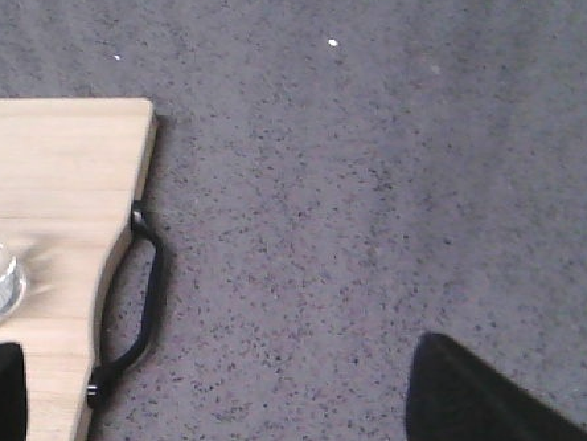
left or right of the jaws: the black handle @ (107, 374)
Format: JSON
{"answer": "left"}
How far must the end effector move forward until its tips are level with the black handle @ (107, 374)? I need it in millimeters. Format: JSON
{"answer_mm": 144}
